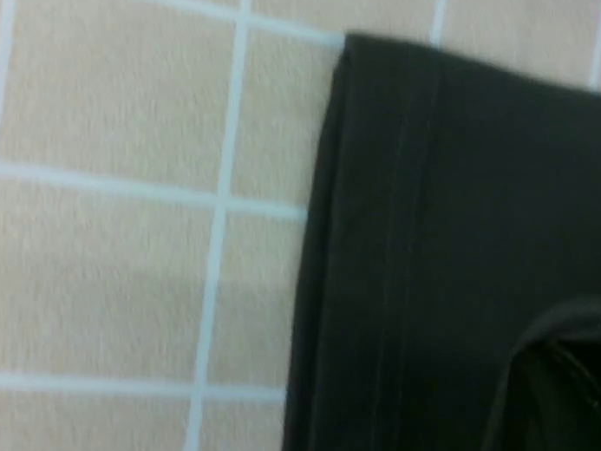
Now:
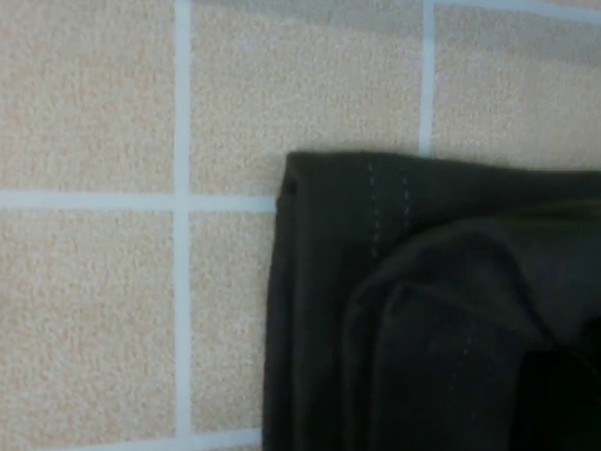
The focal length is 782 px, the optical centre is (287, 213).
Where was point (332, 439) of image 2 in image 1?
on the gripper
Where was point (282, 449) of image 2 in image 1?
on the gripper
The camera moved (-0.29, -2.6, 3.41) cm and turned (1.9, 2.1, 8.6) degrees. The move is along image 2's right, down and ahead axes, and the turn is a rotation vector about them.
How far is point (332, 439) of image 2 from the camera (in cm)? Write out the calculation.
In image 1: it moves with the camera, so can't triangulate
Depth ≈ 8.7 cm
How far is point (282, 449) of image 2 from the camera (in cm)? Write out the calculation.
In image 1: it moves with the camera, so can't triangulate
Depth ≈ 14.4 cm
